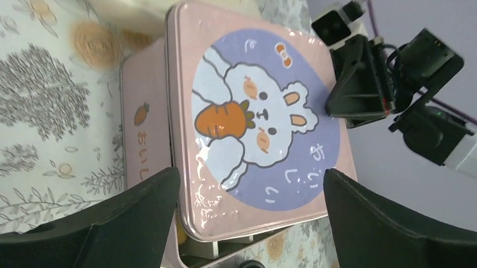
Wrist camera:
How far am I from the pink box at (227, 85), measured at the fingertips?
=> 0.109 m
